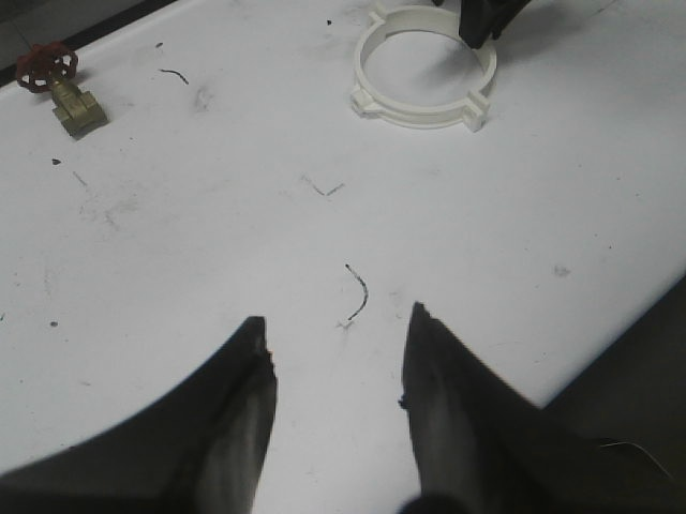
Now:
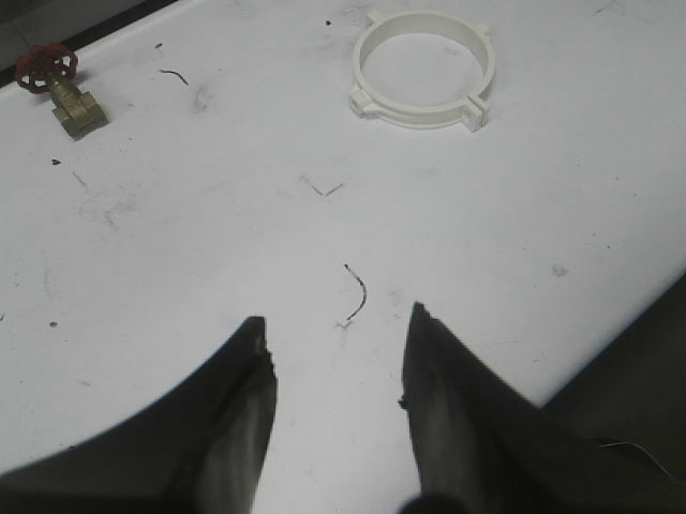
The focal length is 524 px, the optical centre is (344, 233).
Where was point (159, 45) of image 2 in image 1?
[159, 44]
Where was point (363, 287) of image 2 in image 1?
[364, 287]
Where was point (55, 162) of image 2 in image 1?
[55, 161]
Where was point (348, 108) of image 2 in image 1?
[349, 108]
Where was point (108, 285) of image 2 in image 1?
[109, 285]
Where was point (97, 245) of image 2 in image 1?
[97, 245]
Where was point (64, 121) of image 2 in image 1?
[65, 121]
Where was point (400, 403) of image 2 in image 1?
[400, 403]
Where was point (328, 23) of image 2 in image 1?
[329, 22]
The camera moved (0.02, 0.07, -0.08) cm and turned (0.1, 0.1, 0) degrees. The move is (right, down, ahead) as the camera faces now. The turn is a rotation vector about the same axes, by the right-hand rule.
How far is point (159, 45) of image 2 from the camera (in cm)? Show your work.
Same point in image 1: (159, 44)
Lens distortion: small
Without the rotation = (159, 44) rotated by (-0.1, -0.1, 0) degrees = (158, 45)
Disparity in x = 158 - 159 = -1 px, too small to triangulate
Estimated depth: about 49.7 cm
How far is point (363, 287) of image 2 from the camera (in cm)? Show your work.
Same point in image 1: (364, 287)
Lens distortion: small
Without the rotation = (364, 287) rotated by (-0.1, -0.1, 0) degrees = (363, 288)
Disparity in y = 288 - 287 = 1 px, too small to triangulate
Estimated depth: about 36.8 cm
